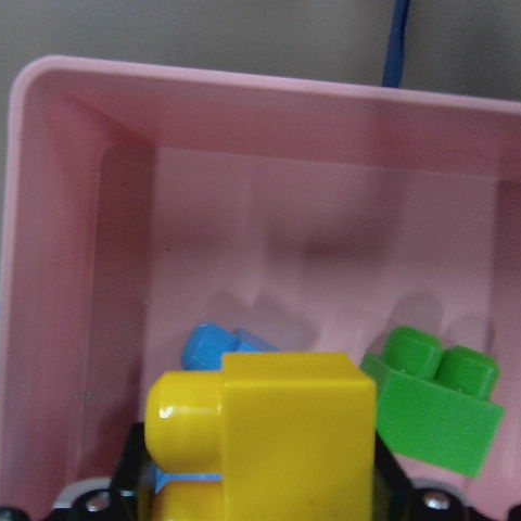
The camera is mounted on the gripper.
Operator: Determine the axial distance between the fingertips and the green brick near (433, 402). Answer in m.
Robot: 0.072
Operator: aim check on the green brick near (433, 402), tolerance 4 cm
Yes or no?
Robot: No.
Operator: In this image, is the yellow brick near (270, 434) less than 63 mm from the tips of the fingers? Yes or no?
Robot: Yes.
